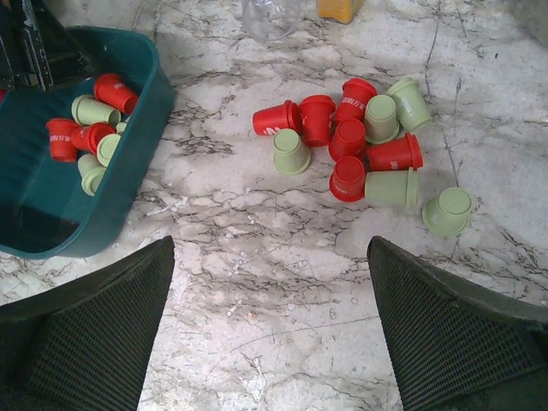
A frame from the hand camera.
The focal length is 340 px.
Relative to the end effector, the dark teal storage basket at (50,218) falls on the left.
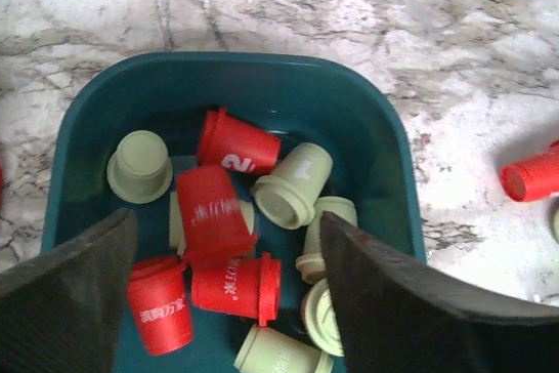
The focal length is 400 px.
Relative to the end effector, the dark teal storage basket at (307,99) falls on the right.
